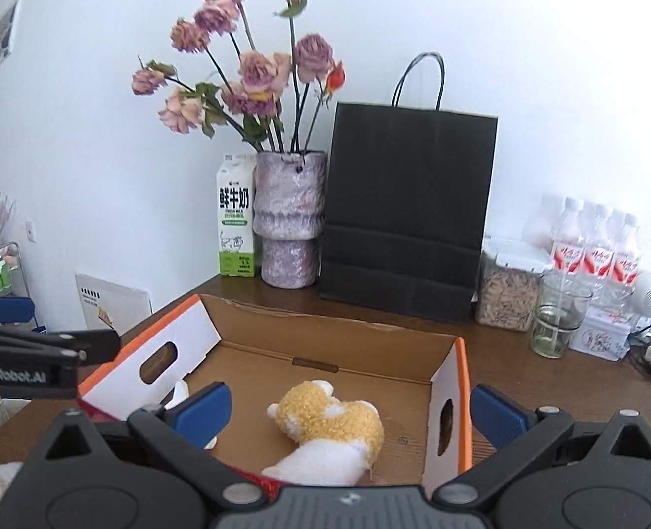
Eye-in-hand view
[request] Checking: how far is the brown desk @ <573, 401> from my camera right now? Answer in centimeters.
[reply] About 36.5 cm.
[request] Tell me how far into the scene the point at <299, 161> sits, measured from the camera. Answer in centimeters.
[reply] Around 57.6 cm.
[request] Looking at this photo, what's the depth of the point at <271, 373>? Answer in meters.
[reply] That's 0.424 m.
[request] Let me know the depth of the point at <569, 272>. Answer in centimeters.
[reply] About 50.9 cm from the camera.
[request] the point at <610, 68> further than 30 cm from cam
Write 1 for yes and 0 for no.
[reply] 1
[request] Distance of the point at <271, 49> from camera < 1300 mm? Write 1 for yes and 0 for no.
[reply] 1
